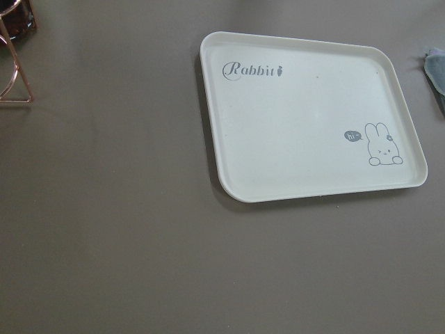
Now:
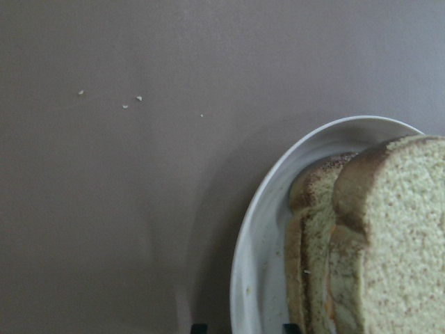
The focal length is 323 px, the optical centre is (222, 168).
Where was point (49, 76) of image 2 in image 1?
out of view
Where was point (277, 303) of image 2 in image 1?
out of view
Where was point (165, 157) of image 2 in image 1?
out of view
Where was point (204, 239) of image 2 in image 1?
out of view
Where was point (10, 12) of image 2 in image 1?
out of view
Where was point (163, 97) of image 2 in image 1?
out of view
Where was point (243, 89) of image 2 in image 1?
out of view
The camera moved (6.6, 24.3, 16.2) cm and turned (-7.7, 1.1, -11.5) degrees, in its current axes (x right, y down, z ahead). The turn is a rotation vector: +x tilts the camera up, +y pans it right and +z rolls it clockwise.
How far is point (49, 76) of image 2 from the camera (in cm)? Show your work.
In image 1: out of view, so can't triangulate
Estimated depth ≈ 15.8 cm
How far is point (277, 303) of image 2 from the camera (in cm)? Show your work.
In image 1: out of view, so can't triangulate
Estimated depth ≈ 17.9 cm
